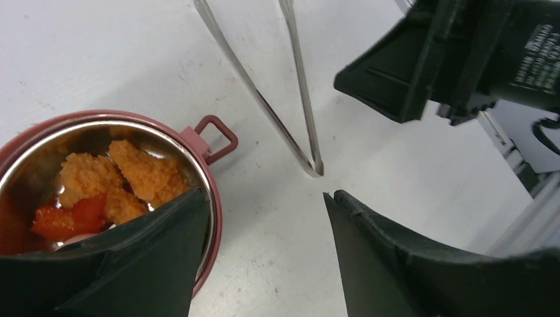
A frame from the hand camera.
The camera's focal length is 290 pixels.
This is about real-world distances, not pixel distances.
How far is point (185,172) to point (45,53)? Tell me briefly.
Around 10.3in, point to point.
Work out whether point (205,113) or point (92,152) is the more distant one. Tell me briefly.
Looks like point (205,113).
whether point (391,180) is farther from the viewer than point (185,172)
Yes.
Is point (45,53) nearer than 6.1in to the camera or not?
No.
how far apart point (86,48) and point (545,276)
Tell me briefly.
Just about 16.6in.
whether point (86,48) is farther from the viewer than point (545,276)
Yes.
